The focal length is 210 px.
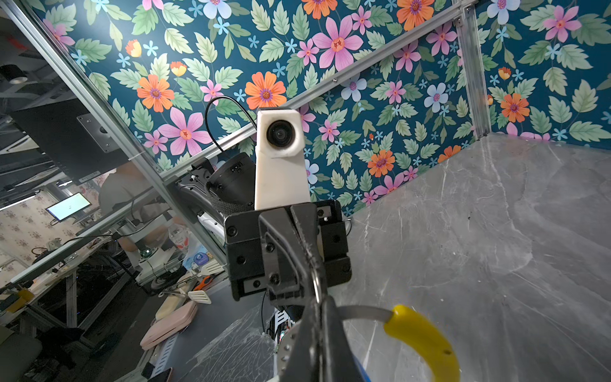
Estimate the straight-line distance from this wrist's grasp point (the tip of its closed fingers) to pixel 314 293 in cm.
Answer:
0.5

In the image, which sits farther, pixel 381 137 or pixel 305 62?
pixel 381 137

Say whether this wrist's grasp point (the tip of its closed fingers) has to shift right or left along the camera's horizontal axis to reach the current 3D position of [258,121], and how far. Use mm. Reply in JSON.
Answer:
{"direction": "left", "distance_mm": 44}

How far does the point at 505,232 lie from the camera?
437 millimetres

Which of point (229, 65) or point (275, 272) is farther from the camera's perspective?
point (229, 65)

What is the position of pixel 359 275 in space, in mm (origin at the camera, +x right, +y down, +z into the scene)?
(95, 209, 523)

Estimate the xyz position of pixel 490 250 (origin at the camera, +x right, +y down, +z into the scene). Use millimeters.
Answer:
(333, 122, 423)

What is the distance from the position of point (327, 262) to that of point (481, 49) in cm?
83.2

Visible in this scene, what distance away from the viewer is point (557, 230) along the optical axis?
1.293ft

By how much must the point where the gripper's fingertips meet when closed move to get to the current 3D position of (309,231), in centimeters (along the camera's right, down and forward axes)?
(-0.6, -2.2, 4.1)

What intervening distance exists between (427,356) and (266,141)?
0.15 m

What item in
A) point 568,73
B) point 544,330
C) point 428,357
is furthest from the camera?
point 568,73

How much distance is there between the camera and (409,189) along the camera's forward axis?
698 mm

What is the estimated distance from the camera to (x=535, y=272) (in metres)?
0.36

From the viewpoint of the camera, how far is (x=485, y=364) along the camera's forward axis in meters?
0.30

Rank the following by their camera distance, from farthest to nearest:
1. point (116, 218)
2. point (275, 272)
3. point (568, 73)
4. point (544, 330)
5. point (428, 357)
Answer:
point (116, 218)
point (568, 73)
point (544, 330)
point (275, 272)
point (428, 357)

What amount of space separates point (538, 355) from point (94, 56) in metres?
1.03

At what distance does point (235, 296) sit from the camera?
171mm

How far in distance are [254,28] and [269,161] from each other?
0.57 meters

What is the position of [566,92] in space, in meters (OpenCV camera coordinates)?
(0.597, -0.209, 0.518)

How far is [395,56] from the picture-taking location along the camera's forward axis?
2.208ft

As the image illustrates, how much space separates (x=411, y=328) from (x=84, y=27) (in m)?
0.86

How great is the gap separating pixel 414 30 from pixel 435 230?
547 millimetres

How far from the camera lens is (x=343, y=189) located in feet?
2.58

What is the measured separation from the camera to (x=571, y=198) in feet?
1.41

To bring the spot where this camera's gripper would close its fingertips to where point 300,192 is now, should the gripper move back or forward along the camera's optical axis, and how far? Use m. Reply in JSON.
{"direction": "forward", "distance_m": 0.099}

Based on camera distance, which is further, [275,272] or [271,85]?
[271,85]
